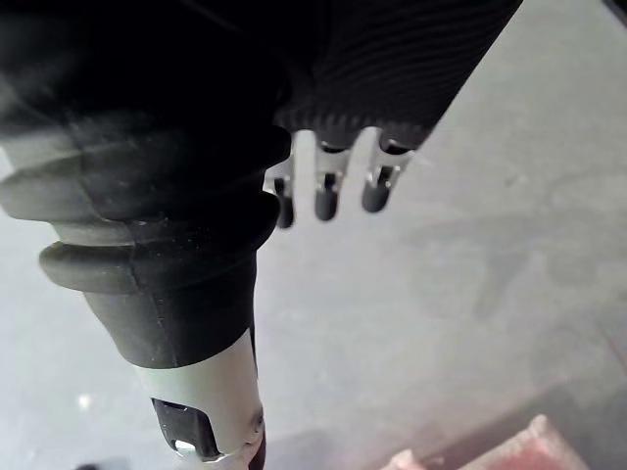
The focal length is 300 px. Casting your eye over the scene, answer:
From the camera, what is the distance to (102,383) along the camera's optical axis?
0.30 meters

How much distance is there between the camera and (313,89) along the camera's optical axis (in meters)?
0.07

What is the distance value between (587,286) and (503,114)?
0.891ft

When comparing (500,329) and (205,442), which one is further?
(500,329)

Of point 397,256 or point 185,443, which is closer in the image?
point 185,443

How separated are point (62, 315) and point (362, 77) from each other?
0.38 metres

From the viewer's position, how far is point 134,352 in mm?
72

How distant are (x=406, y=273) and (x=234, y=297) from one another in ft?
1.08

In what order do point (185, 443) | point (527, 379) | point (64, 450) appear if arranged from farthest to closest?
1. point (527, 379)
2. point (64, 450)
3. point (185, 443)

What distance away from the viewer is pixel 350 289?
358mm

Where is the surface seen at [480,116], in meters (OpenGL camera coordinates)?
(0.263, 0.194, -0.445)

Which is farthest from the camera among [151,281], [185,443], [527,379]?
[527,379]

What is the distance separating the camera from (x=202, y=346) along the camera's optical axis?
0.08 m

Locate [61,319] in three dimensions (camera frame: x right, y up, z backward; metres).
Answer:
(-0.260, -0.079, -0.315)

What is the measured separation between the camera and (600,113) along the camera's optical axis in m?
0.47

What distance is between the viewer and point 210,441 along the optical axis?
94mm

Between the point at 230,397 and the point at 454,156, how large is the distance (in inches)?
17.35

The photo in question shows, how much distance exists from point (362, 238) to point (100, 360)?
322mm

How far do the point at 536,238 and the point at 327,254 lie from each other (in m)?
0.29

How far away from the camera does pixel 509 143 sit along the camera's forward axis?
0.44 meters

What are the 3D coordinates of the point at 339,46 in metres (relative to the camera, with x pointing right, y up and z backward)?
(0.007, 0.043, -0.065)

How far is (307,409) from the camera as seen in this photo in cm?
31.8

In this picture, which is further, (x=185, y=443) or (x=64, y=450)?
(x=64, y=450)
